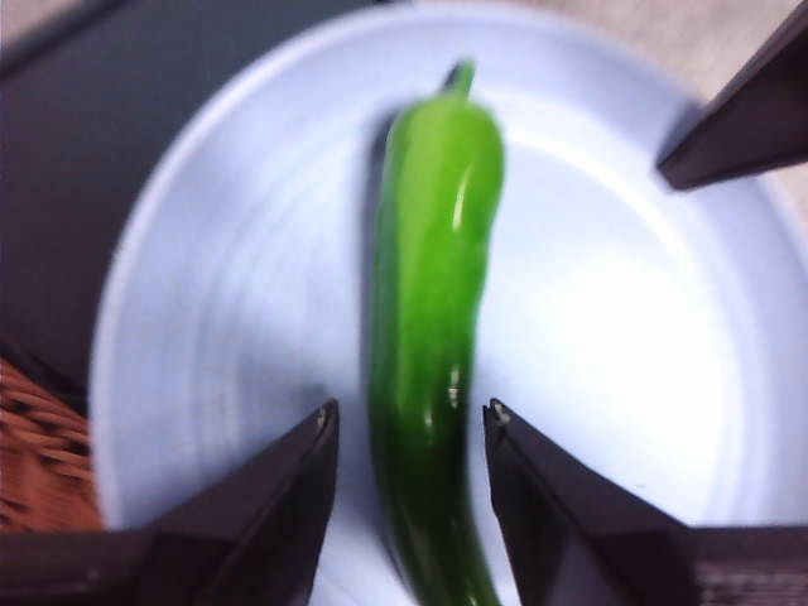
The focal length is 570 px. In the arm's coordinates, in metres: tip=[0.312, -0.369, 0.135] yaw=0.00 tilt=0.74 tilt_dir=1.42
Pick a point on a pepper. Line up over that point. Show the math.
Pepper: at (437, 317)
Spot straight below the gripper: (408, 425)
Error right in the image ≈ 0.006 m
Error up in the image ≈ 0.026 m
Image right, in the arm's axes = (cos(yaw), sin(yaw)) = (cos(0.00), sin(0.00)) = (1.000, 0.000)
Image up, in the arm's axes = (-sin(yaw), cos(yaw)) = (0.000, 1.000)
Move = error right × image right + error up × image up = 0.006 × (1.000, 0.000) + 0.026 × (0.000, 1.000) = (0.006, 0.026) m
New position = tip + move = (0.312, -0.369) + (0.006, 0.026) = (0.318, -0.343) m
Distance to move = √(0.006² + 0.026²) = 0.027 m
Lined up to begin with (within 0.02 m)? 0.027 ≥ 0.02, so no
